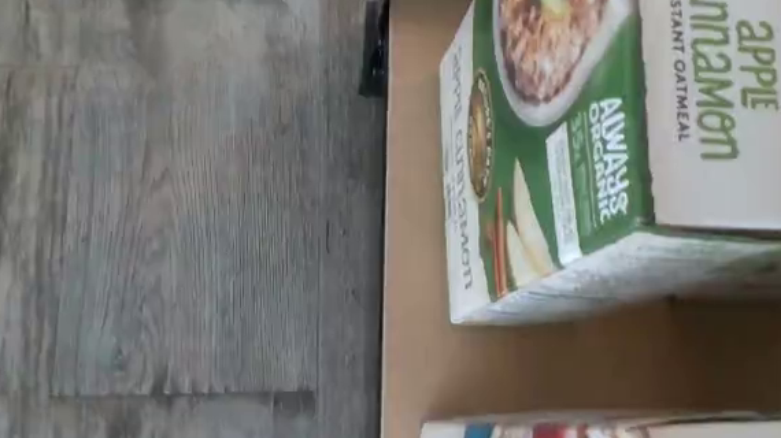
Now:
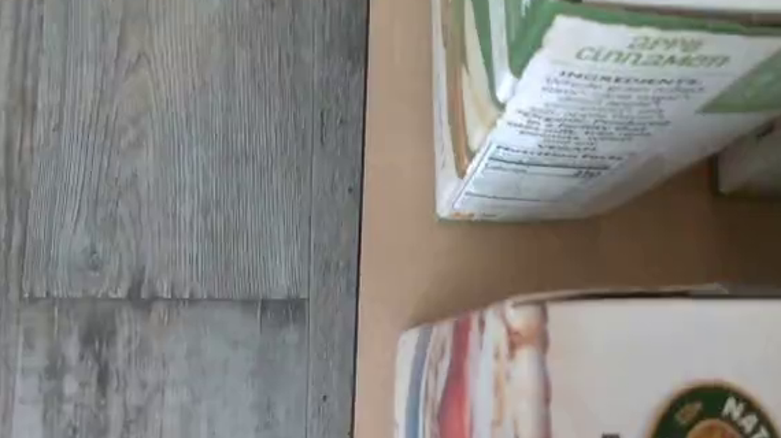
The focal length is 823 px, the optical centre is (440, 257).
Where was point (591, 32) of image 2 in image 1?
[654, 239]
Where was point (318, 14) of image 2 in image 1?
[323, 139]
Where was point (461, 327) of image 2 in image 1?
[546, 435]
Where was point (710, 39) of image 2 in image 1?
[732, 244]
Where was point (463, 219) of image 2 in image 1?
[473, 325]
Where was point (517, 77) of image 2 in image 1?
[585, 254]
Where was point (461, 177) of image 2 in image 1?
[493, 300]
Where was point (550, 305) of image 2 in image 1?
[650, 429]
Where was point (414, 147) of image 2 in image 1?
[427, 263]
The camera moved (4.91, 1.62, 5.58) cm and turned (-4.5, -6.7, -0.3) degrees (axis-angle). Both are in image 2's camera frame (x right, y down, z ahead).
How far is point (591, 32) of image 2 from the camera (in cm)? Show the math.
In image 1: (654, 239)
Lens distortion: small
Corrected for the turn = (654, 239) rotated by (4.5, 6.7, 0.3) degrees = (762, 173)
Disparity in x = 762 - 591 = 171 px
Pixels from centre = 762 - 440 = 322 px
Depth = (focal length * move right - pixels from centre * move ahead) / disparity = (823 * 4.91 - 322 * 5.58) / 171 = (4040.93 - 1796.76) / 171 = 2244.17 / 171 = 13.1 cm
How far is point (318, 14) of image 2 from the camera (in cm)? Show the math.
In image 1: (323, 139)
Lens distortion: small
Corrected for the turn = (323, 139) rotated by (4.5, 6.7, 0.3) degrees = (420, 73)
Disparity in x = 420 - 318 = 102 px
Pixels from centre = 420 - 440 = -20 px
Depth = (focal length * move right - pixels from centre * move ahead) / disparity = (823 * 4.91 - (-20) * 5.58) / 102 = (4040.93 - (-111.6)) / 102 = 4152.53 / 102 = 40.7 cm
